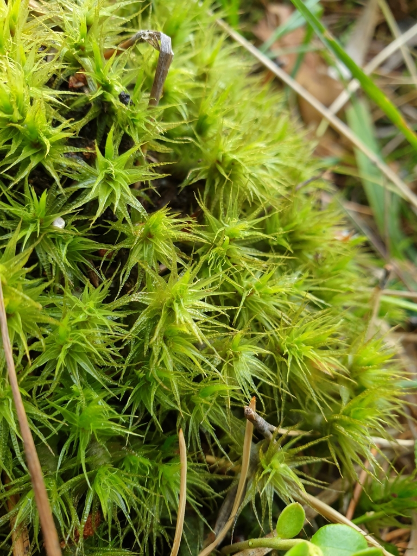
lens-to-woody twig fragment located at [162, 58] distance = 102 millimeters
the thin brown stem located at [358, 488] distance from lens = 113 millimeters
